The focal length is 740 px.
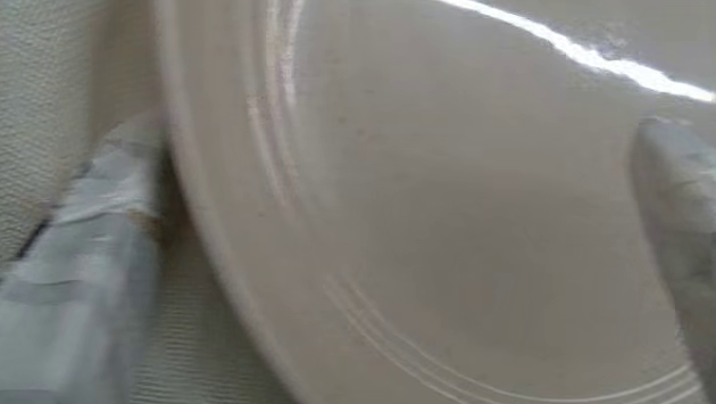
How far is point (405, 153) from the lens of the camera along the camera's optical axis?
12.7 cm

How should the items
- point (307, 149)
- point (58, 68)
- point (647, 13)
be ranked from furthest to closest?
point (647, 13) > point (307, 149) > point (58, 68)

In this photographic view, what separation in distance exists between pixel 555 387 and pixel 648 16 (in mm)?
75

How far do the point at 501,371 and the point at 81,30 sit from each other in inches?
3.62

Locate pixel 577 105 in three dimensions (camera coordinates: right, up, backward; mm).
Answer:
(42, 19, -142)

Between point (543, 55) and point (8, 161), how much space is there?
0.093m

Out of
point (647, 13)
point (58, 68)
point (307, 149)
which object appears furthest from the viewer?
point (647, 13)

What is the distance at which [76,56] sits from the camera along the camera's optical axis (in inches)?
3.85

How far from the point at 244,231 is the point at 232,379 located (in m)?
0.023

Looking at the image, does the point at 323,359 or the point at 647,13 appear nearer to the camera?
the point at 323,359

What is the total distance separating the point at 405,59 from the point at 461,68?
0.011 metres

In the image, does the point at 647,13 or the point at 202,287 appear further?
the point at 647,13

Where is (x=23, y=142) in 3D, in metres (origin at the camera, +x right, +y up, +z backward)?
(-0.045, 0.008, -0.098)

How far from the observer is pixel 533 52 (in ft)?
0.446

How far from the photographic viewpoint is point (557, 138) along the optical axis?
14.0 cm

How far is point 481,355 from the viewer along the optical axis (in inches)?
5.32

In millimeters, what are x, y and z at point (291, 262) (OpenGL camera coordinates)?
(-10, -9, -116)

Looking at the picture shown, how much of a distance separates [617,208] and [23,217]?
10.9cm

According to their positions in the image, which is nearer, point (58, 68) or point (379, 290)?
point (58, 68)

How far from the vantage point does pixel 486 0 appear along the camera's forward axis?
130 mm

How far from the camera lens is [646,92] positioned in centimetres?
14.9

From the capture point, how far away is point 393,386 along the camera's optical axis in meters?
0.125

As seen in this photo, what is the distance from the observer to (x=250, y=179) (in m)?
0.113
